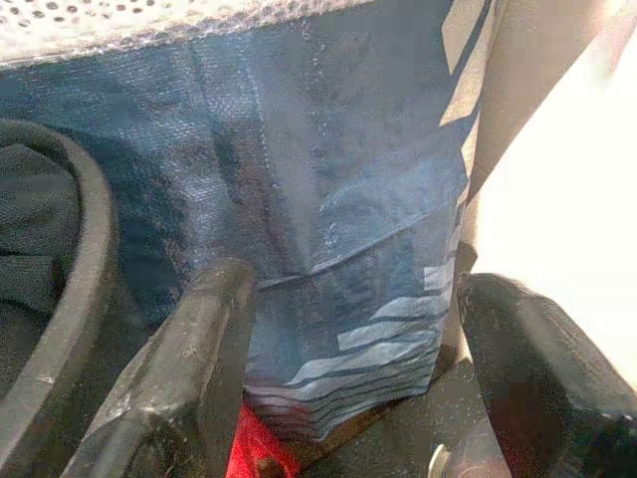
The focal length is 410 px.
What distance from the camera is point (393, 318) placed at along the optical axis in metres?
0.488

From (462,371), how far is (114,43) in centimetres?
74.9

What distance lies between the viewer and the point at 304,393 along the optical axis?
49.0 cm

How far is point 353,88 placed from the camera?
0.300 metres

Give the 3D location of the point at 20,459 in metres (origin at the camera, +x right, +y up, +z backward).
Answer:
(-0.065, -0.048, -0.087)

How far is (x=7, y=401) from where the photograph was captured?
0.093 meters

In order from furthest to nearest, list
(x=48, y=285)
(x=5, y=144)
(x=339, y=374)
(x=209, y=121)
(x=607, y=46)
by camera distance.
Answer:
(x=339, y=374) > (x=607, y=46) > (x=209, y=121) > (x=5, y=144) > (x=48, y=285)

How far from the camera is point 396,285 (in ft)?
1.478

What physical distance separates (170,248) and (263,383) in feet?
0.703

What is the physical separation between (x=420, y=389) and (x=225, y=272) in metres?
0.695

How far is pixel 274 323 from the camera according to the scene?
15.18 inches

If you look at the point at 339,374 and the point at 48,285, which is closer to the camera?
the point at 48,285

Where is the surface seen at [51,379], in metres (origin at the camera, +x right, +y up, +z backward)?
(-0.066, -0.035, -0.098)

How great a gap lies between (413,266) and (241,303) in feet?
1.256

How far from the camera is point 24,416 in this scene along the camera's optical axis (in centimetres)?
9.1

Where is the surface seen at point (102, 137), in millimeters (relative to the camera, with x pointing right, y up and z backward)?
(-129, 58, -236)

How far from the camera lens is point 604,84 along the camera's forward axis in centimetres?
35.0

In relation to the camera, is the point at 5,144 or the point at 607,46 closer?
the point at 5,144

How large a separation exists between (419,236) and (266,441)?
12.55 inches

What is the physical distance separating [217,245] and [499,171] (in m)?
0.349

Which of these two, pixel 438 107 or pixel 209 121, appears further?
pixel 438 107

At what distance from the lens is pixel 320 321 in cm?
41.6

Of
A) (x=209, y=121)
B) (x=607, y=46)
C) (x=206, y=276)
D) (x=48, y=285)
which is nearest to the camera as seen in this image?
(x=206, y=276)
